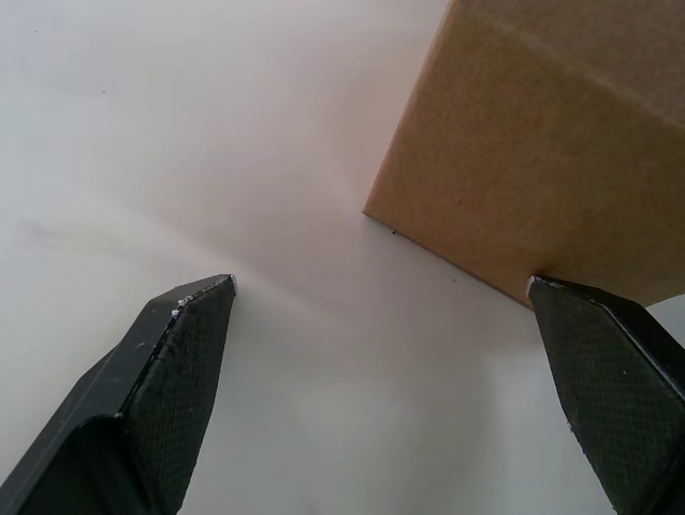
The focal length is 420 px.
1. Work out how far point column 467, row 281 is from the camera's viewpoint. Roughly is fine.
11 cm.
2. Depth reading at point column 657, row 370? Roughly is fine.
Its depth is about 6 cm.
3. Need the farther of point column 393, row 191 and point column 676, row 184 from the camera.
Point column 393, row 191, it's more distant.
